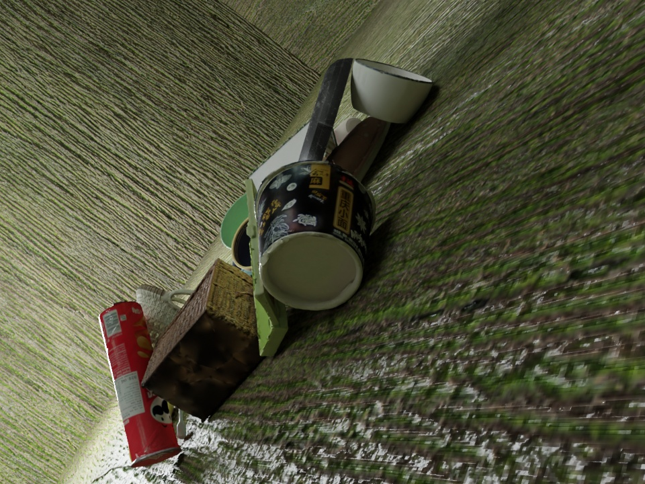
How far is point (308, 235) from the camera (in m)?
0.599
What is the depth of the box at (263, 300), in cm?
76.5
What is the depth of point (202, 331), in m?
0.802
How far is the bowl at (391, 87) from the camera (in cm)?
87.5
